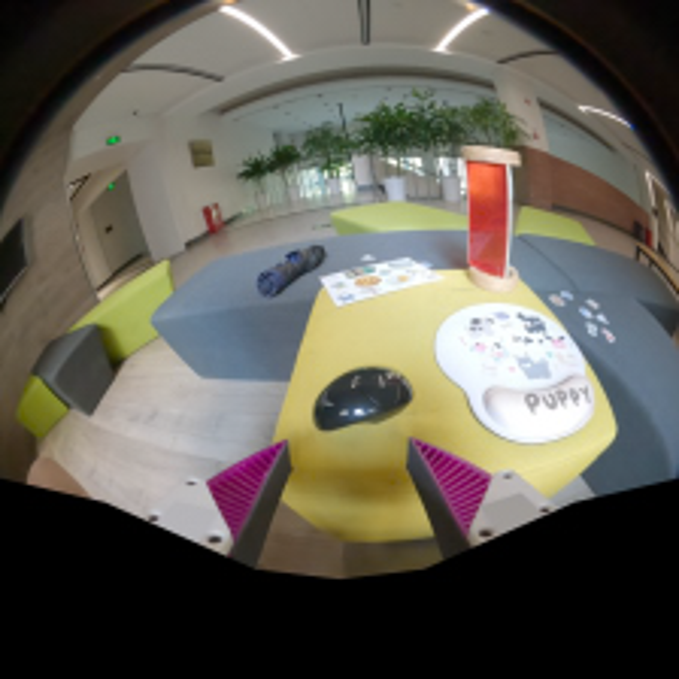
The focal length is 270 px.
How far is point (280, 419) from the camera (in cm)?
27.7
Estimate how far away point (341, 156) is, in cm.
494.0
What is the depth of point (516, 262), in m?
0.606
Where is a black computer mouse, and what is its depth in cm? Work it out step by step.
Position in the image: (362, 395)
Endpoints: (315, 405), (410, 386)
Size in pixels = sqrt((410 - 315)^2 + (405 - 386)^2) = 97 px
Actual size ≈ 9.9 cm
Distance from the camera = focal length * actual size / size in pixels = 270 * 9.9 / 97 = 27.6 cm
